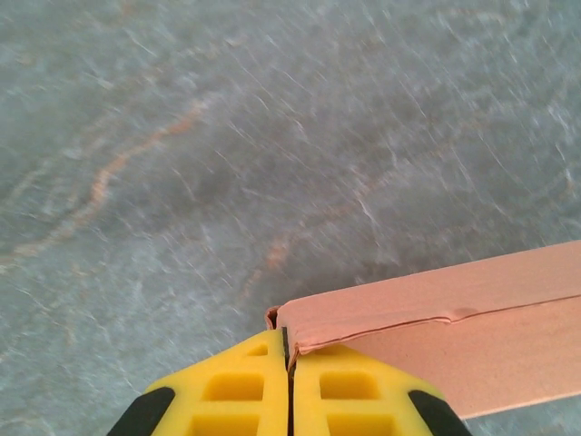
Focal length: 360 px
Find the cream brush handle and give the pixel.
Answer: I don't see any cream brush handle in this image.
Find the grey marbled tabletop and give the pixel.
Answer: 227,136
